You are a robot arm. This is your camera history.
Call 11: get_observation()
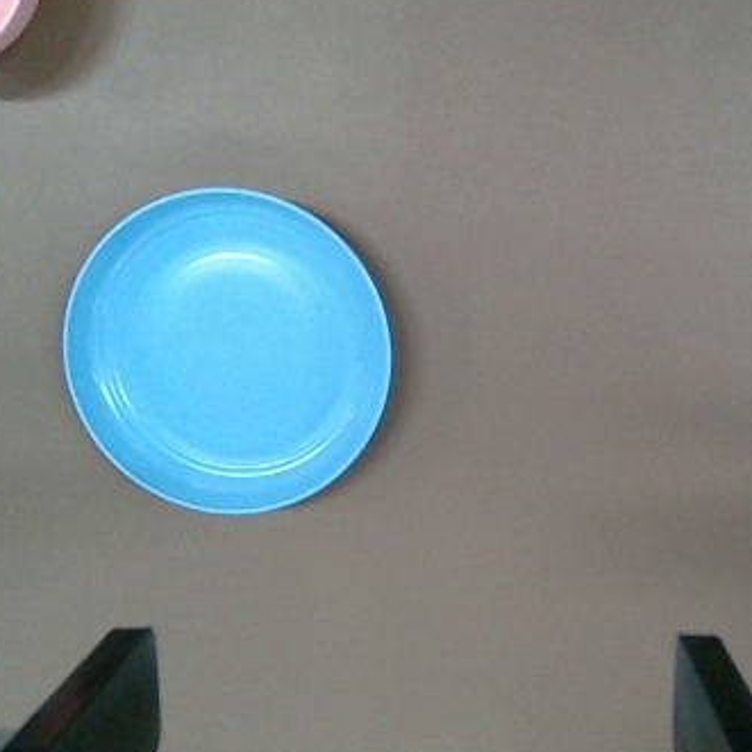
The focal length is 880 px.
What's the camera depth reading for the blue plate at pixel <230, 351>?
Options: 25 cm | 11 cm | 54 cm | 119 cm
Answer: 54 cm
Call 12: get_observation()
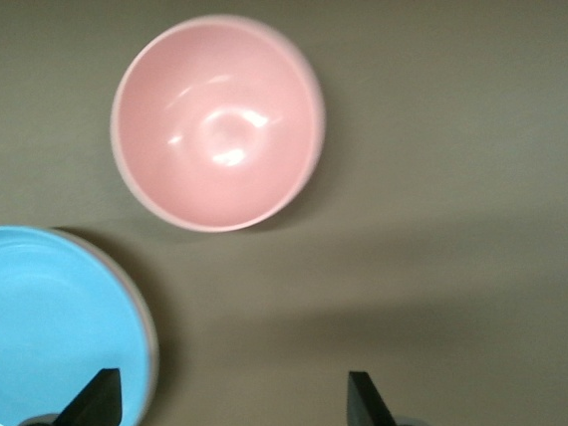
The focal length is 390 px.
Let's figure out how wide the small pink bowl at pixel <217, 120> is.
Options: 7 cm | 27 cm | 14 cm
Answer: 14 cm
